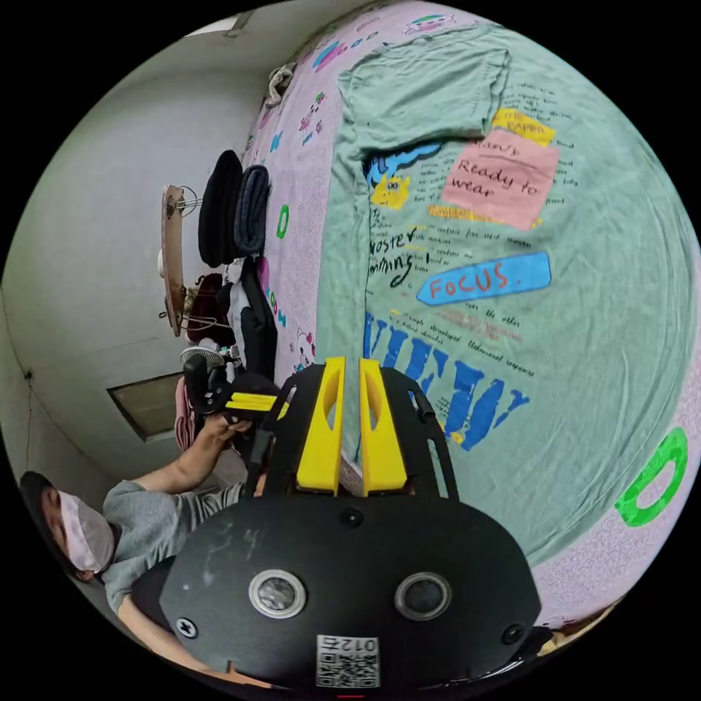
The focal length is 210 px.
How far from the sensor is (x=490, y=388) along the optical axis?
211 mm

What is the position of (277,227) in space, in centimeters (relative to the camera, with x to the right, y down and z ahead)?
(-26.7, -50.2, 66.6)

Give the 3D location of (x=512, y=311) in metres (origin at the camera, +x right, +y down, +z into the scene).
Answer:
(0.178, -0.052, 0.177)

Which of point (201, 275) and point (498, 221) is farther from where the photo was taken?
point (201, 275)

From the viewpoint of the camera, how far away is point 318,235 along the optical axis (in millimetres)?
446

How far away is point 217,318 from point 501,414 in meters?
1.934

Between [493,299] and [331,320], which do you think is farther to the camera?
[331,320]

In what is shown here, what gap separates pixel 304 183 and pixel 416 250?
1.570 ft

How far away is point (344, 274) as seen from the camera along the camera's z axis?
39.2 cm

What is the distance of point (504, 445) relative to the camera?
199 millimetres

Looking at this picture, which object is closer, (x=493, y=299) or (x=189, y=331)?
(x=493, y=299)

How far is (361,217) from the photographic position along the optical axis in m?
0.324

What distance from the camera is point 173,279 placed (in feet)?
3.538

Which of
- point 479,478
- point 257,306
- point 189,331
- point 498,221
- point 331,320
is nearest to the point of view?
point 498,221

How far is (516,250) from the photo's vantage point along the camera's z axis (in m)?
0.156

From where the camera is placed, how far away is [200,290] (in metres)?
1.652

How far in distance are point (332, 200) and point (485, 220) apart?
0.339m

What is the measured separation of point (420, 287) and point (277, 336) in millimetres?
665

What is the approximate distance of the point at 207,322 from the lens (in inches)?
61.14

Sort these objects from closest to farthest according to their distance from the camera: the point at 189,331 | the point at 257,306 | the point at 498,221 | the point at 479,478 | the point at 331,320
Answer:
1. the point at 498,221
2. the point at 479,478
3. the point at 331,320
4. the point at 257,306
5. the point at 189,331

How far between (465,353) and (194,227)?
2376 mm

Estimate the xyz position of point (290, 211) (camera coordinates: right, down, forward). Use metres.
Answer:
(-0.187, -0.484, 0.560)

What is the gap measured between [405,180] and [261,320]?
0.697 m
